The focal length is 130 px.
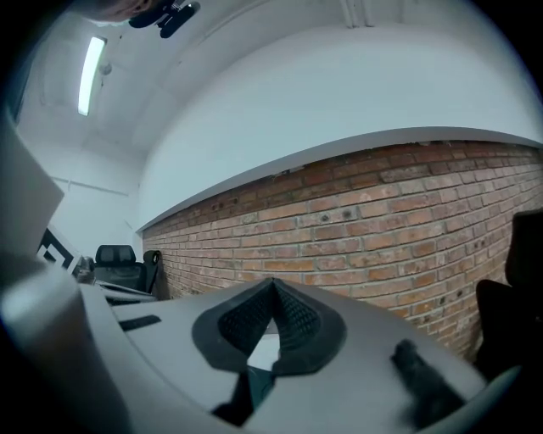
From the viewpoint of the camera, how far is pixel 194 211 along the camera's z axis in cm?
88.2

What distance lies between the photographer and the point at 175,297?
94.9cm

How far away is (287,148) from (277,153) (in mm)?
38

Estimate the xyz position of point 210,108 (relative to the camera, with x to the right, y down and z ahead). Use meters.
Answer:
(-0.523, -0.895, 0.790)

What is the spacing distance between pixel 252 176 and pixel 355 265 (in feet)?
1.833

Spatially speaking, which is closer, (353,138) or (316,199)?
(353,138)

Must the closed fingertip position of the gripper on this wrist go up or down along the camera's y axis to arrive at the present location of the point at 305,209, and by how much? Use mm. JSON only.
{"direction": "up", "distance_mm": 85}

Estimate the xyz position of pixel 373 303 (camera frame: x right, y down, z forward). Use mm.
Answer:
(366, 321, 350)

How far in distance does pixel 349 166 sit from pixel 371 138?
0.141m

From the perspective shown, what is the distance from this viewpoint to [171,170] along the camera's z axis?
0.917m

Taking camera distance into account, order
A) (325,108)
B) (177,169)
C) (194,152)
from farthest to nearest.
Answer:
(177,169) → (194,152) → (325,108)

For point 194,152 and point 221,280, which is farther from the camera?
point 194,152

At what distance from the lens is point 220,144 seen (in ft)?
2.033

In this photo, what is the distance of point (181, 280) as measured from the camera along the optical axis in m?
0.893

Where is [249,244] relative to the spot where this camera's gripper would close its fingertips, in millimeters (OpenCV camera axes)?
(-122, 81, 514)

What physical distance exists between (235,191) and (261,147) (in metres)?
0.316

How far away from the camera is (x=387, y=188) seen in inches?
15.15

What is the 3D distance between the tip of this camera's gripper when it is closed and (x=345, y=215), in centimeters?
44.1

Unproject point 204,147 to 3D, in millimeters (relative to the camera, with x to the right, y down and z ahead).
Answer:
(-445, -449, 694)

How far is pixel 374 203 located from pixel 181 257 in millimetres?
1316

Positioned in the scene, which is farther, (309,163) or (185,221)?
(185,221)

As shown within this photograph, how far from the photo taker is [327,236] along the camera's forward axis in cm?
46.7

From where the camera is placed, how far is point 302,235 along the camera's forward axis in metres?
0.511

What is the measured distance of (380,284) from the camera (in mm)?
354

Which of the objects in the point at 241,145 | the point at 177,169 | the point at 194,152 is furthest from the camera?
the point at 177,169

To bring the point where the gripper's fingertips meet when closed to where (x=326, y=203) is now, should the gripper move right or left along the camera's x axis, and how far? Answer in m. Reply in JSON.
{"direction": "right", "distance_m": 0.209}

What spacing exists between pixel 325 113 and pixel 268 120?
24.6 cm
